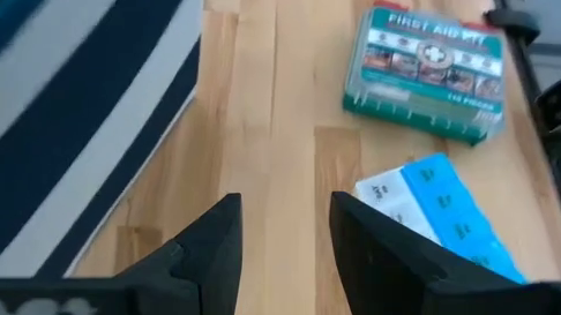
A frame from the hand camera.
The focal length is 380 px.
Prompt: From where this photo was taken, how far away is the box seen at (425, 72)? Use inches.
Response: 14.2

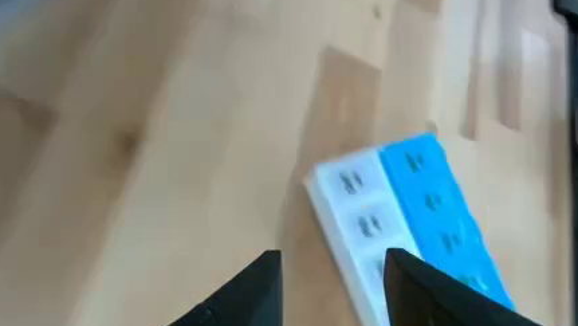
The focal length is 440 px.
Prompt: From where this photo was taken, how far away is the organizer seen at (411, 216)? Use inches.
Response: 9.9

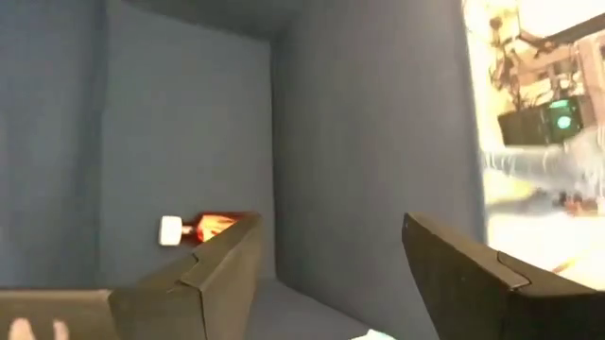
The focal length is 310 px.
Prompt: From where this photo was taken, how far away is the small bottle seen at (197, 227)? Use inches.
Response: 13.7

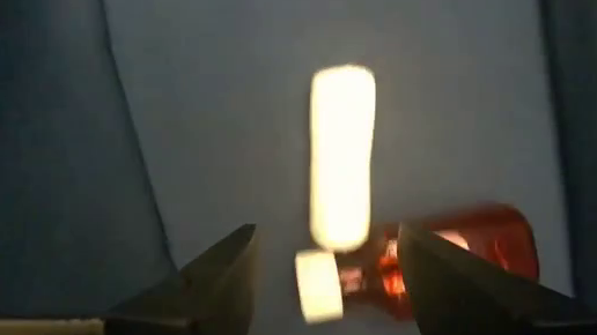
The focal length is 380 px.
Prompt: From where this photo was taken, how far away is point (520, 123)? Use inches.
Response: 7.3

